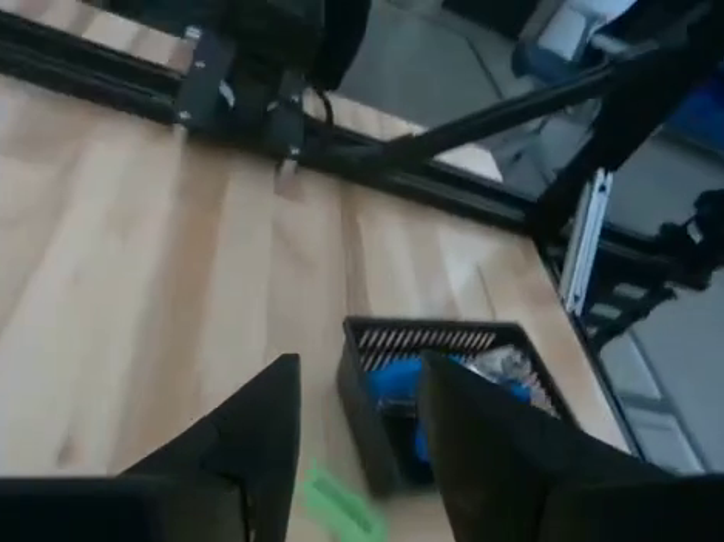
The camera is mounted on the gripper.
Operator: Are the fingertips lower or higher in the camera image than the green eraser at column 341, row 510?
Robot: higher
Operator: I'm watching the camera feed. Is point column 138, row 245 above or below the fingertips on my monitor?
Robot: above
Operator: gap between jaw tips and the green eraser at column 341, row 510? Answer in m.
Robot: 0.201 m
